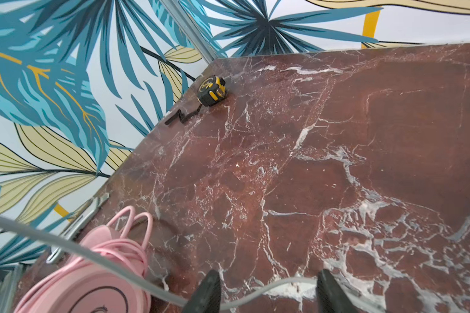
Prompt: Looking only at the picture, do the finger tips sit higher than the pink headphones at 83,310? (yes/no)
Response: Yes.

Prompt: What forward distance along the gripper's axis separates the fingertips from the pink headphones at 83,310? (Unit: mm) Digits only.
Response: 58

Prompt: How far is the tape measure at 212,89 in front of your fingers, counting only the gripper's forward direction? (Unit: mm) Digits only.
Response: 392

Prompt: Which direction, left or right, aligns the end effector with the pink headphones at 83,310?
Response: left

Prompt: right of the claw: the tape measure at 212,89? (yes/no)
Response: No.

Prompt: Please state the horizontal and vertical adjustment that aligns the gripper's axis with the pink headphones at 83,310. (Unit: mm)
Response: left: 169, then down: 122

